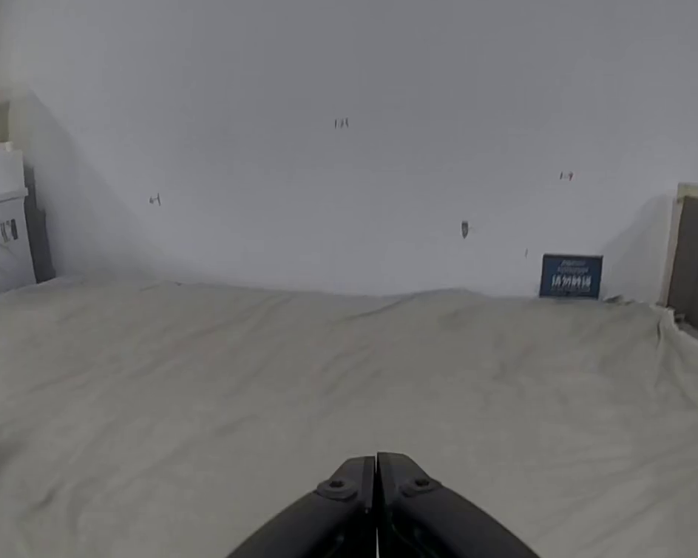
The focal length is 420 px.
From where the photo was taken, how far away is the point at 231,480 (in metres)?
0.463

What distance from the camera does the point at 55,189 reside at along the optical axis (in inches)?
54.70

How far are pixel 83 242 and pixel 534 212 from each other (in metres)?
1.560

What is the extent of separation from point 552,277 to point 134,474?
42.17 inches

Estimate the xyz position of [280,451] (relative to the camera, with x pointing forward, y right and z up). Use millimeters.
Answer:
(515, -92, -225)

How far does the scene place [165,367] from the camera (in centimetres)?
72.5

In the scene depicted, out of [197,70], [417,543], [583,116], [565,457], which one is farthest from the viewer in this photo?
[197,70]

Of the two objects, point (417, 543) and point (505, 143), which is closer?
point (417, 543)

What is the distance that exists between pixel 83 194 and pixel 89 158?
13.7 centimetres

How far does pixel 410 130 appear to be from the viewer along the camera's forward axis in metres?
1.057

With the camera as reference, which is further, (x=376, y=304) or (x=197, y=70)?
(x=197, y=70)

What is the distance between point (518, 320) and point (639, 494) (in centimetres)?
54.3

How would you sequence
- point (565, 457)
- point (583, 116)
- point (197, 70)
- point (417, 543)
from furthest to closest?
point (197, 70)
point (583, 116)
point (565, 457)
point (417, 543)

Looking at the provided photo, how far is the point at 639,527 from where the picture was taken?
1.068ft

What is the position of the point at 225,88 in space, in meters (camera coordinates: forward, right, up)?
(1.135, -0.375, 0.562)

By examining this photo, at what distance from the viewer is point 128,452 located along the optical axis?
496mm

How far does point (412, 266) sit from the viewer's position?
115.5 centimetres

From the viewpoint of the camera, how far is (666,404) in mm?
509

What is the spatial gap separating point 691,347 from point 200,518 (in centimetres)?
88.2

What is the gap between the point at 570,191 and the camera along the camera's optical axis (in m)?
0.999

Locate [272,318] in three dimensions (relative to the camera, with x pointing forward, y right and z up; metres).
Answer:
(0.973, -0.180, -0.091)

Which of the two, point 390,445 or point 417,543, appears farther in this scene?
point 390,445

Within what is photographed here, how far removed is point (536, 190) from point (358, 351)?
2.126 feet
